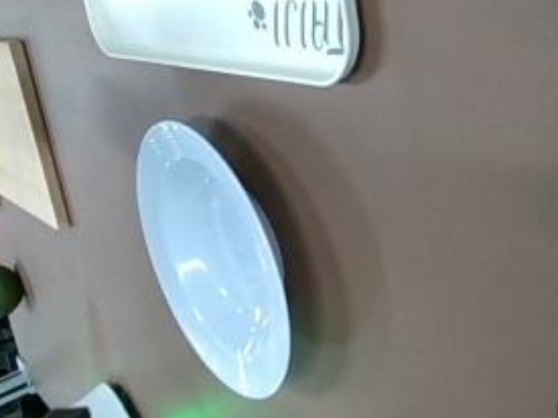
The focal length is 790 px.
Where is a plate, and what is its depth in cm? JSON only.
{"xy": [210, 242], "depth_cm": 63.9}
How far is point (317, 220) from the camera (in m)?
0.52
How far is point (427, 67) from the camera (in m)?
0.40
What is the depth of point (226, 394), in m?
0.73
